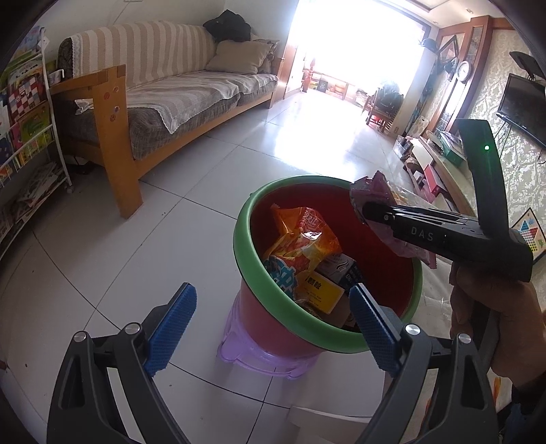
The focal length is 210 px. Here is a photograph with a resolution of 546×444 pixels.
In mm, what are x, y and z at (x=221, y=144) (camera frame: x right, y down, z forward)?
(-333, -546, 1233)

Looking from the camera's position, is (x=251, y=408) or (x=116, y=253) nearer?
(x=251, y=408)

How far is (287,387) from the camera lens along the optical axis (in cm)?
47.3

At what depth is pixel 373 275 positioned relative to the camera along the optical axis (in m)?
0.307

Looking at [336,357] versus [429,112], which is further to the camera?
[429,112]

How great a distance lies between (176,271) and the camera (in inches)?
25.03

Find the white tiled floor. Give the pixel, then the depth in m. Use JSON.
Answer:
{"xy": [136, 259], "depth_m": 0.617}

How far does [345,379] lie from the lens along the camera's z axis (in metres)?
0.508

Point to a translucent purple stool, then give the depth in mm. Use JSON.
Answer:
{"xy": [262, 358], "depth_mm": 372}

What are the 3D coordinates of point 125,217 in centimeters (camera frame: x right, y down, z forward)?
(-60.9, -5.2, 70.5)

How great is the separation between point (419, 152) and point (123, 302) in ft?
7.463

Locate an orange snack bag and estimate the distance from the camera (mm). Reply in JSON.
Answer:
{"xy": [303, 242], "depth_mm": 226}

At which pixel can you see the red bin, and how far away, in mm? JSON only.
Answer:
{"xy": [382, 259], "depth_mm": 295}

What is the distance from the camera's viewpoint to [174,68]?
1.042 m

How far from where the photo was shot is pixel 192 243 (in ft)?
2.368

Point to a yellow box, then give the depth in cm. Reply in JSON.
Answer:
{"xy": [319, 290], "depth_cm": 25.5}

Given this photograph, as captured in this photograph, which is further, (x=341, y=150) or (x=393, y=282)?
(x=341, y=150)

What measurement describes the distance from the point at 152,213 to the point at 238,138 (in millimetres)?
834

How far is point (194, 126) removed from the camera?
854 mm

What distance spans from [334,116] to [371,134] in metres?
0.546

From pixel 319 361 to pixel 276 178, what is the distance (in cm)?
89.2

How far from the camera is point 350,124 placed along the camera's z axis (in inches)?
93.54
